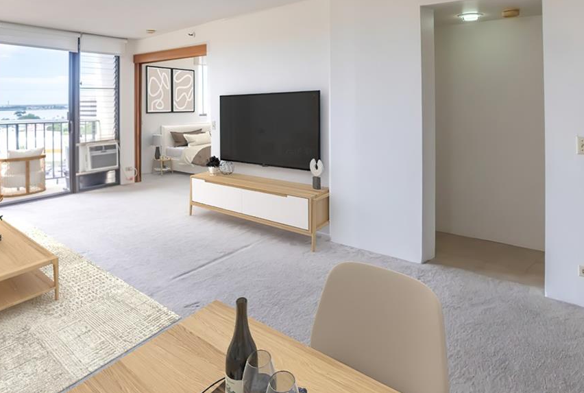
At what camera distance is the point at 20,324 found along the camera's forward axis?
2360 millimetres

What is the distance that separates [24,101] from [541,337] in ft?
20.3

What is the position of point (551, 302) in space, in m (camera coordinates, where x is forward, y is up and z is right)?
(2.95, -0.66, 1.72)

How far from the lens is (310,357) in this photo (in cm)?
122

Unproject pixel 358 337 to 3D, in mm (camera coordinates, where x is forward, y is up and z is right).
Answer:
(1347, -429, 194)

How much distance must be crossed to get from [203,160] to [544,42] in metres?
5.29

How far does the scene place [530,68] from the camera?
3560 mm

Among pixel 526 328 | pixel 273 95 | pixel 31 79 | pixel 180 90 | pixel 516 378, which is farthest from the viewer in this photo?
pixel 180 90

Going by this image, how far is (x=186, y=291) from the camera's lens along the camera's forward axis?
2881 mm

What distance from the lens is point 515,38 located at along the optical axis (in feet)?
11.7

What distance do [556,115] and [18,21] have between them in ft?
19.2

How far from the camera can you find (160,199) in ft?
18.0

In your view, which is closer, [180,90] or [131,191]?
[131,191]

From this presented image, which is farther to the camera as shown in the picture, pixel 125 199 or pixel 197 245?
pixel 125 199

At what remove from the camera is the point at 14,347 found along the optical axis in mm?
2156

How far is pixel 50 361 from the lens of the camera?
2.07 metres

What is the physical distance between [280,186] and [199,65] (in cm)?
512

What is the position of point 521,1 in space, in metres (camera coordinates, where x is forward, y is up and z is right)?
(2.93, 1.53, 1.75)

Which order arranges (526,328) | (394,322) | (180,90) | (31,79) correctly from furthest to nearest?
1. (180,90)
2. (31,79)
3. (526,328)
4. (394,322)

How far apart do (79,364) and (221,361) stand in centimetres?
133

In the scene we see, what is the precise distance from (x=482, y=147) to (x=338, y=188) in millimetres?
1498

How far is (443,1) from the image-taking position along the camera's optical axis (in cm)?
295

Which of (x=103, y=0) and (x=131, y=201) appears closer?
(x=103, y=0)
